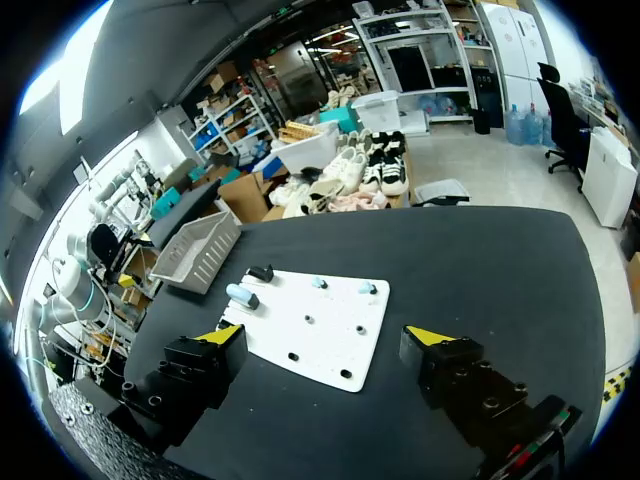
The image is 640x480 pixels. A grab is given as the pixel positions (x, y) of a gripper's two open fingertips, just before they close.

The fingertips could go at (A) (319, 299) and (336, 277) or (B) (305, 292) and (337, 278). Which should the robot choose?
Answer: B

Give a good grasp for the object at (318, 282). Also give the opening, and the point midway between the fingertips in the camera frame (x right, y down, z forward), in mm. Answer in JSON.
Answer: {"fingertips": [[315, 294], [327, 276]], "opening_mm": 36, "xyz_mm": [-5, 54, 327]}

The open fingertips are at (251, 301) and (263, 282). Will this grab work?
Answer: No

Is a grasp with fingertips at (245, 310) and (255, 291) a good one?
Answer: Yes

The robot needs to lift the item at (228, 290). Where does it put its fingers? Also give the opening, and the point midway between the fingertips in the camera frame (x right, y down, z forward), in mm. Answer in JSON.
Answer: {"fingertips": [[240, 310], [251, 289]], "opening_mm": 44, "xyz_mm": [-137, 86, 345]}

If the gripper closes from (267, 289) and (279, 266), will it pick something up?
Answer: Yes

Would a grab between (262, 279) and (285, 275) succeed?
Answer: No

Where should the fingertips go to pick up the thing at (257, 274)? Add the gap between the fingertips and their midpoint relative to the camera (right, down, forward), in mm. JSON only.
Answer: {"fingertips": [[253, 289], [262, 264]], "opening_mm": 59, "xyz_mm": [-131, 51, 399]}

